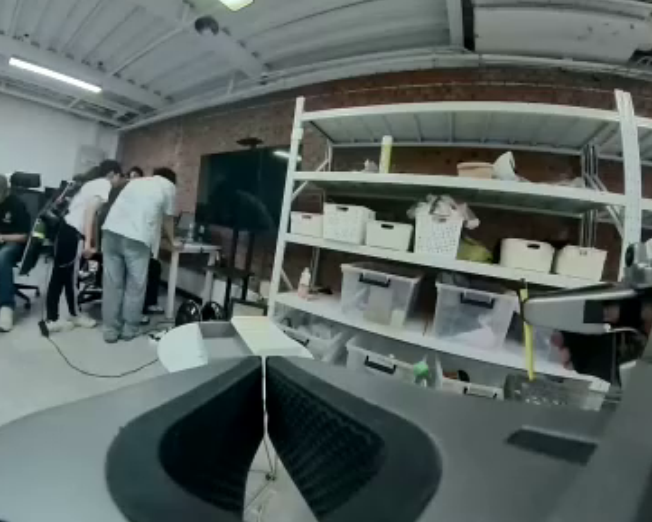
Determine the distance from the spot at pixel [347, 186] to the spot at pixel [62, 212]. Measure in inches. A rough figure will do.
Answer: 86 in
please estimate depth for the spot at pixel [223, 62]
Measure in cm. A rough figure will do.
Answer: 256 cm
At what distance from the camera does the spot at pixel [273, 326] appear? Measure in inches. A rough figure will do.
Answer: 36 in
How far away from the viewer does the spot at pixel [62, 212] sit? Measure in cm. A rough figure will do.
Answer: 143 cm
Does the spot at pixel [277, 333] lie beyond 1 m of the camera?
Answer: No
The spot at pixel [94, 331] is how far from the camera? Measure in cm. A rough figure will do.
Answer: 172 cm
